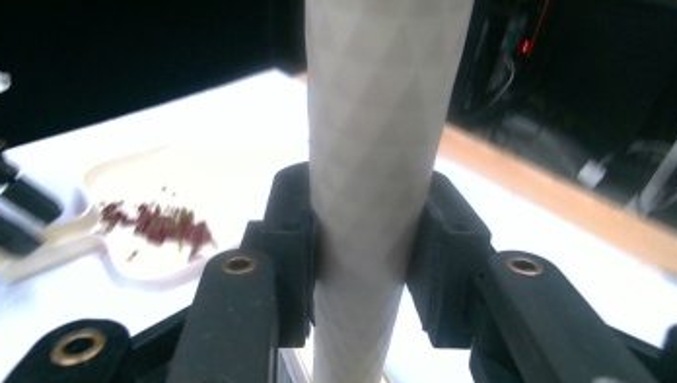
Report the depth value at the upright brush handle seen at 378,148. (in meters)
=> 0.070
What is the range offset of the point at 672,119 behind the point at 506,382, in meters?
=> 1.320
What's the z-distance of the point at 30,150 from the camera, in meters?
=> 0.446
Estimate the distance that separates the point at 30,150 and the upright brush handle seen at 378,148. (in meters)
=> 0.511
